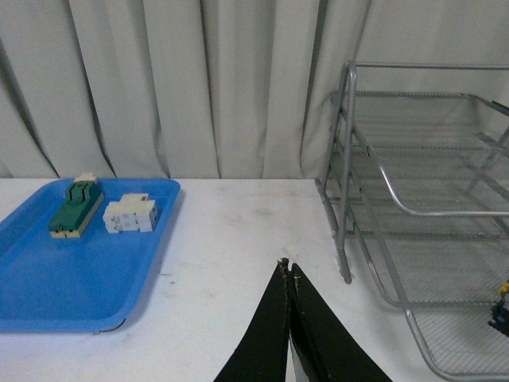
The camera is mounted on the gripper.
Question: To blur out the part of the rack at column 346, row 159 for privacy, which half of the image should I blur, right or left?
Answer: Right

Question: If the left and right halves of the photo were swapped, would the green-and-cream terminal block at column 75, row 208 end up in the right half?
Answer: Yes

